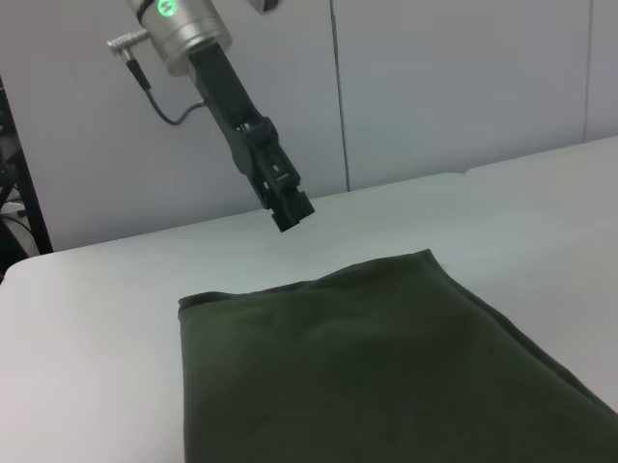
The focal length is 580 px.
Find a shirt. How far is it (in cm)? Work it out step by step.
Pixel: (367, 367)
Endpoints: (182, 356), (549, 356)
Size in the image = 549 - 182 = 367 px
True size ≈ 26.0 cm
Distance = focal length · true size / size in the image = 580 · 26.0 / 367 = 41.1 cm
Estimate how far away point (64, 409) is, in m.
0.408
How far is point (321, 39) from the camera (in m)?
0.756
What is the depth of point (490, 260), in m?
0.547
